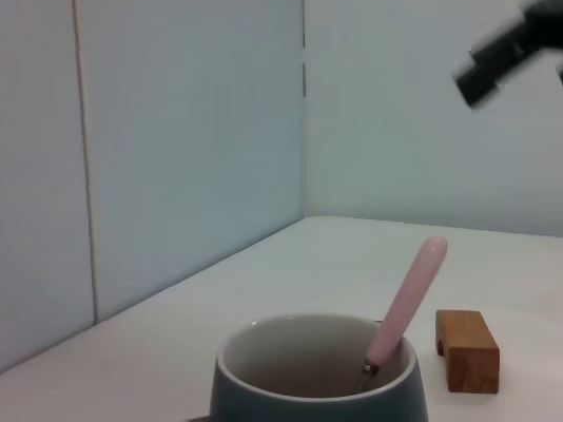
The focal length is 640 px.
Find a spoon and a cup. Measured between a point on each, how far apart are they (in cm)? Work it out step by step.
Spoon: at (411, 299), depth ≈ 25.7 cm
Cup: at (316, 388), depth ≈ 26.8 cm
Difference across the image ≈ 5.4 cm
Depth difference = 26.8 − 25.7 = 1.1 cm
Distance = √(difference across the image² + depth difference²) = √(5.4² + 1.1²) = 5.5 cm
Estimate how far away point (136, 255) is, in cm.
53.2
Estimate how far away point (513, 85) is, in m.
0.711
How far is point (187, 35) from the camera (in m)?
0.572
